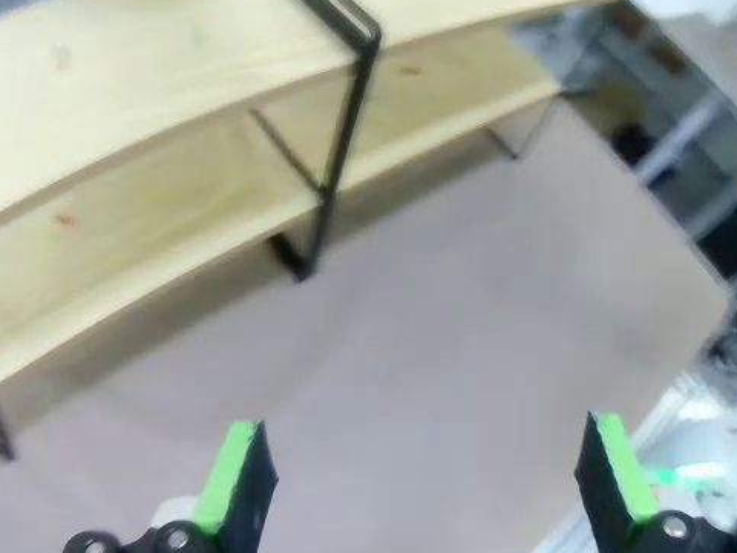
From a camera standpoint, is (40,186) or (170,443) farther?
(170,443)

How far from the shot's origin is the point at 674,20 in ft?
4.83

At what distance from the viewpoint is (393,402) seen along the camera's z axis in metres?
0.63

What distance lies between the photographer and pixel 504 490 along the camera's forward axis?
60.9 centimetres

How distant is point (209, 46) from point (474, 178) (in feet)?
1.75

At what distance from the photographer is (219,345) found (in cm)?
61.6

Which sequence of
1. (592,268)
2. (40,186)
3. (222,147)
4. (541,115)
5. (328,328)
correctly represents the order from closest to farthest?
(40,186)
(222,147)
(328,328)
(592,268)
(541,115)

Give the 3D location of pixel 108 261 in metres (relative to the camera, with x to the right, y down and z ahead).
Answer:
(-0.234, -0.014, 0.463)

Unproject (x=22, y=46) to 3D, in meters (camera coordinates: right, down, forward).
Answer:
(-0.258, -0.167, 0.330)

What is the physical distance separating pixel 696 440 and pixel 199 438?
75.9cm

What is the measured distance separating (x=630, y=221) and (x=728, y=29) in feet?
4.53

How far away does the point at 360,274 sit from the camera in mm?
700

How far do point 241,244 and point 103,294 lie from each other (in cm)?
13.4

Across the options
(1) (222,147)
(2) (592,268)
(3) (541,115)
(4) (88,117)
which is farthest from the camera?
(3) (541,115)

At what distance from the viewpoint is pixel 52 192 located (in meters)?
0.29

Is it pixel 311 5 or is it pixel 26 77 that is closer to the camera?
pixel 26 77

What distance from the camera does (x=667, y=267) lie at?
2.746 feet

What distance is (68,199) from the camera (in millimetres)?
482

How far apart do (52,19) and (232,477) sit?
400 millimetres

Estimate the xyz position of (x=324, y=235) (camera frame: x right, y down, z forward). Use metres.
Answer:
(-0.048, -0.044, 0.591)

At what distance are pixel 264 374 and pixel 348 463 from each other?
0.446 ft

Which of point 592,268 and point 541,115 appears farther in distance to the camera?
point 541,115

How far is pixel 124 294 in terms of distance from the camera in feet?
1.48
